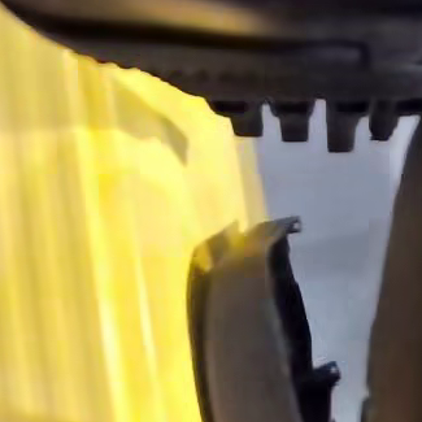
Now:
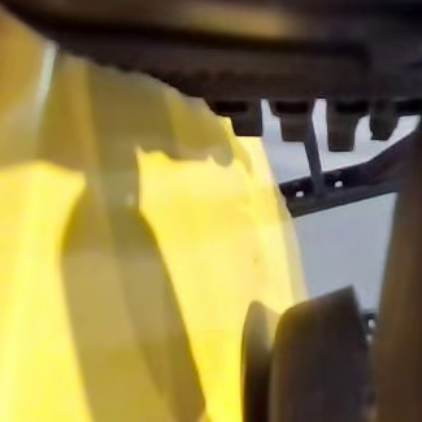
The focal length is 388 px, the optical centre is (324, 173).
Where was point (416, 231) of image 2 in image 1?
on the gripper
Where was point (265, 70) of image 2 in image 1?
on the gripper
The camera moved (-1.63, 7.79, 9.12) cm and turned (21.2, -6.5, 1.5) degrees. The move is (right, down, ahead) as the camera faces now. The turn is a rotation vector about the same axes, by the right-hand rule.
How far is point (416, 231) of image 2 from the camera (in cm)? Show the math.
Same point in image 1: it moves with the camera, so can't triangulate
Depth ≈ 6.3 cm
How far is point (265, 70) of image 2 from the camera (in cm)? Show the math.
Same point in image 1: it moves with the camera, so can't triangulate
Depth ≈ 6.3 cm
